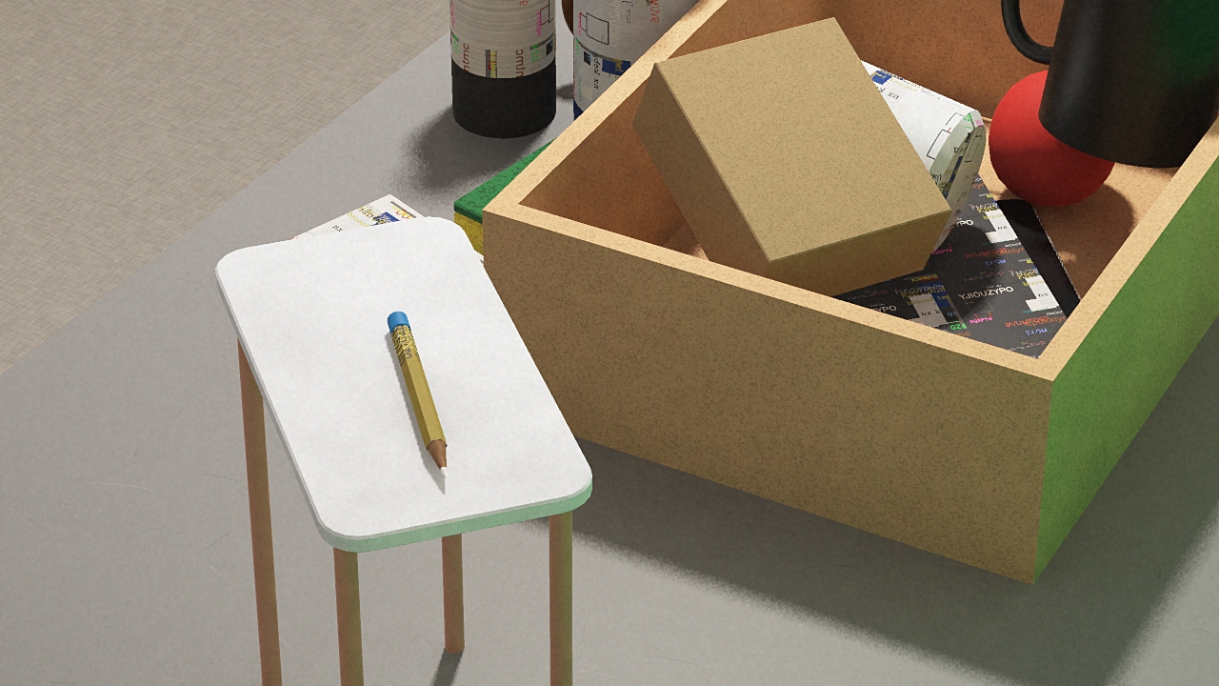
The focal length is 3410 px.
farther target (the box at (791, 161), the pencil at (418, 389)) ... The box
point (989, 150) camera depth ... 1.9 meters
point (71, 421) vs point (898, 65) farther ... Point (898, 65)
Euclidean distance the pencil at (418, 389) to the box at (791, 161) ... 0.4 meters
